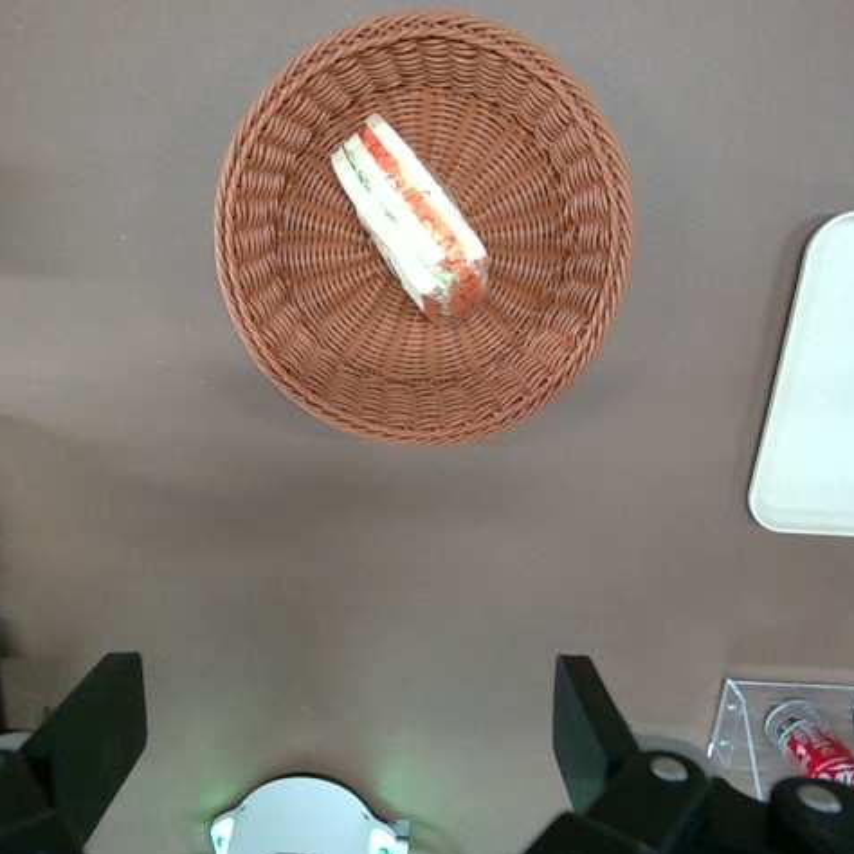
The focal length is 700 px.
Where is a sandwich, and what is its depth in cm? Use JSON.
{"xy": [408, 213], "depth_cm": 44.1}
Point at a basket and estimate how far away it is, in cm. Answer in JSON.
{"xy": [312, 325], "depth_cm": 54.8}
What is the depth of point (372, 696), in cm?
67.2
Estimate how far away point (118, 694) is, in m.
0.135
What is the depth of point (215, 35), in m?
0.501
